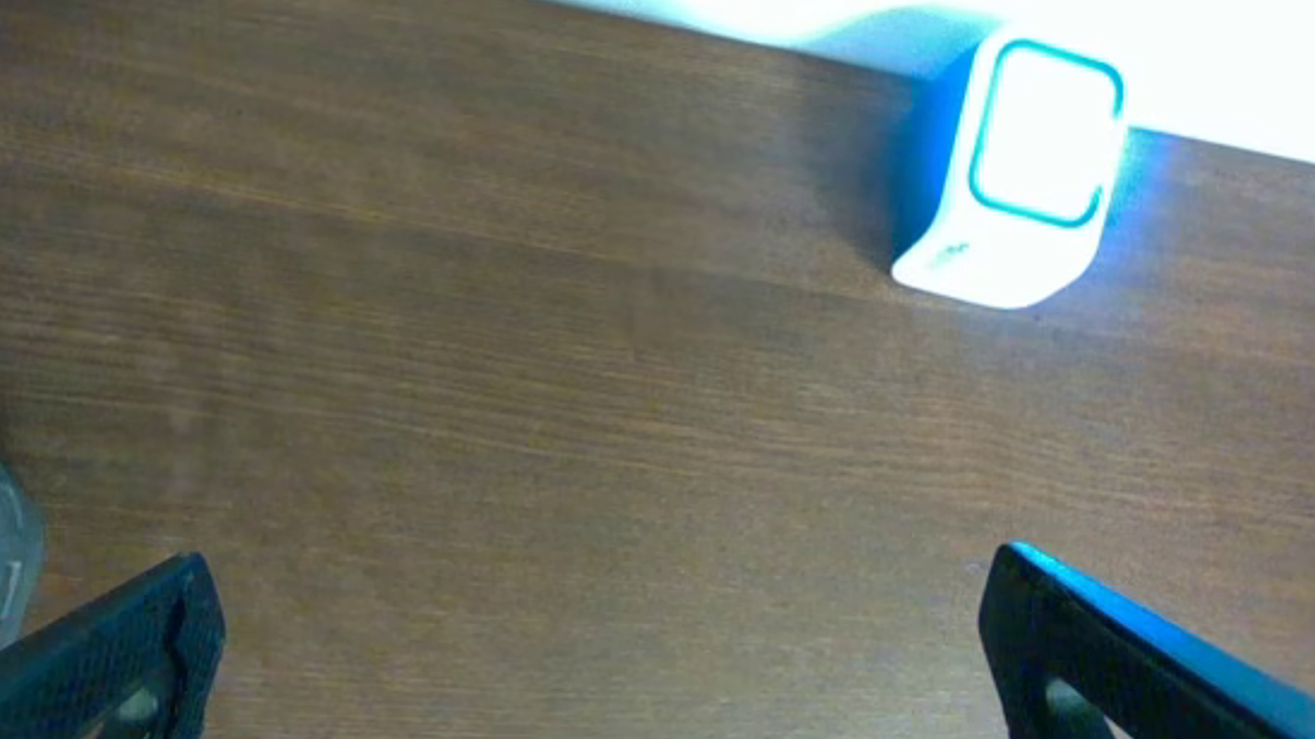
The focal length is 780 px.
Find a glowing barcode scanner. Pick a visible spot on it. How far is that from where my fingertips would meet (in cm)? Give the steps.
Where the fingertips would meet: at (601, 595), depth ≈ 9.5 cm
Glowing barcode scanner: at (1013, 176), depth ≈ 38.3 cm
Forward = object depth − fingertip depth = 38.3 − 9.5 = 28.8 cm
Right of the fingertips ≈ 20.1 cm
Down from the fingertips ≈ -10.4 cm
Total distance = √(forward² + right² + down²) = √(28.8² + 20.1² + (-10.4)²) = 36.6 cm
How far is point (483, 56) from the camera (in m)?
0.424
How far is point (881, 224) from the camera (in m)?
0.444
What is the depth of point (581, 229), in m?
0.409
